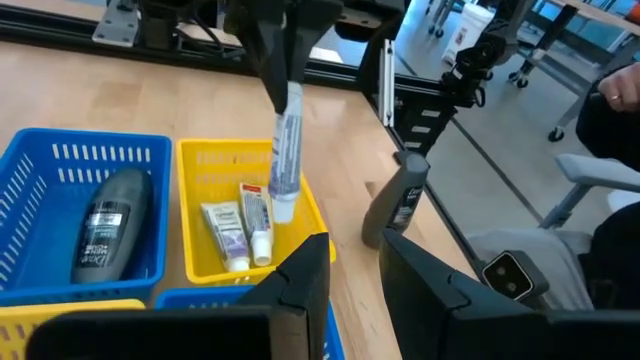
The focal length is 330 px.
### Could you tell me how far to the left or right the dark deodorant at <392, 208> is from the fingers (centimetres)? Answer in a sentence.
Relative to the jaws, the side-to-side position of the dark deodorant at <392, 208> is 5.6 cm to the right.

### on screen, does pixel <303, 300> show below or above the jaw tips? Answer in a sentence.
Pixel <303, 300> appears below the jaw tips in the picture.

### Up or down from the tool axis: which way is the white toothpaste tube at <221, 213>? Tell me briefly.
It's down.

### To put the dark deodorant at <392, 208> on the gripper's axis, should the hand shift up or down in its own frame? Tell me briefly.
It's down in the gripper's frame.

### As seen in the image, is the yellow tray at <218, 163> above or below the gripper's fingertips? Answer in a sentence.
The yellow tray at <218, 163> appears above the gripper's fingertips in the image.

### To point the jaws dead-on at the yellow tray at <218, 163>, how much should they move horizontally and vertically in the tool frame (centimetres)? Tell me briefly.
Move 11.8 cm to the left and 3.9 cm down.

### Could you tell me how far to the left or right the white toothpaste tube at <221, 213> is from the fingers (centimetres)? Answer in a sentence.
Relative to the jaws, the side-to-side position of the white toothpaste tube at <221, 213> is 10.9 cm to the left.

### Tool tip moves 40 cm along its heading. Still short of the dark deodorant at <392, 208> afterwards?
No

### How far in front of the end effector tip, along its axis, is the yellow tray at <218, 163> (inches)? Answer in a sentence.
The along-axis distance from the fingertips to the yellow tray at <218, 163> works out to 8.7 in.

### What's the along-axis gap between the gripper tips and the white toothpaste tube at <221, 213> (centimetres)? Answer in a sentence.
The forward distance from the fingertips along the gripper's pointing direction to the white toothpaste tube at <221, 213> is 18.8 cm.

